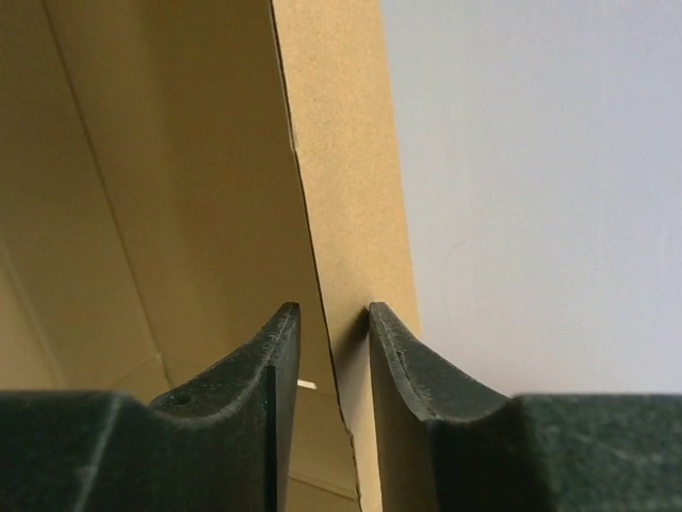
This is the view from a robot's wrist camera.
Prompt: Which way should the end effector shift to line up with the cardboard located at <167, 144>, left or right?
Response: left

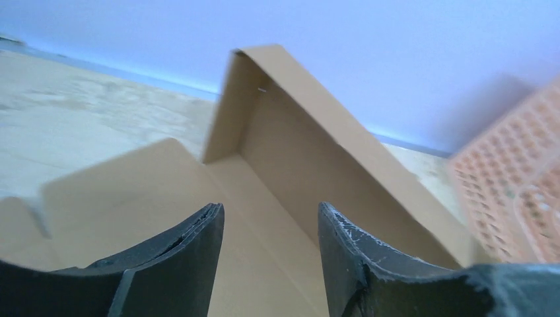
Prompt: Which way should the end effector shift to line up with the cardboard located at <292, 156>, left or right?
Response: right

